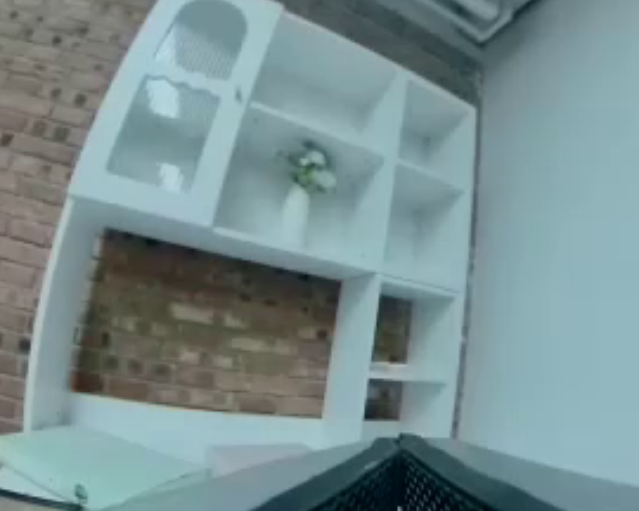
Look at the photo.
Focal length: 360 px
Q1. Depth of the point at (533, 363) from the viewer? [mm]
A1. 999 millimeters.

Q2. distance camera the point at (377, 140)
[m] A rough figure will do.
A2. 1.03 meters.

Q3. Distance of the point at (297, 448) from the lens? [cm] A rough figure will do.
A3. 78 centimeters.

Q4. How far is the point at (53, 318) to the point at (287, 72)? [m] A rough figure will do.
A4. 0.94 meters.

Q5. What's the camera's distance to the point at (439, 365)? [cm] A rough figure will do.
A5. 97 centimeters.

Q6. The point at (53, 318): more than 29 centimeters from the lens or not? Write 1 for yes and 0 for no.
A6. 1

